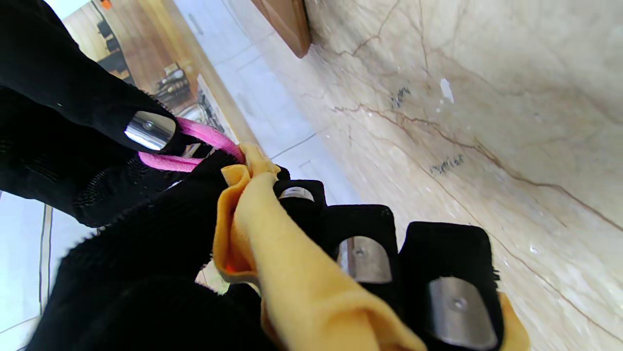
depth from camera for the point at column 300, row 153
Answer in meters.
About 0.59 m.
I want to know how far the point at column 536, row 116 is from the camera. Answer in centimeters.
About 10 cm.
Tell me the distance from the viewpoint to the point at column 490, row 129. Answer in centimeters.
About 12 cm.
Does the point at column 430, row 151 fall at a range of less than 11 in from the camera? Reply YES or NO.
YES.
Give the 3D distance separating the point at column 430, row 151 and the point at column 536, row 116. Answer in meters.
About 0.08 m.
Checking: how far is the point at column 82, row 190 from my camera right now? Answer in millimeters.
About 119 mm.
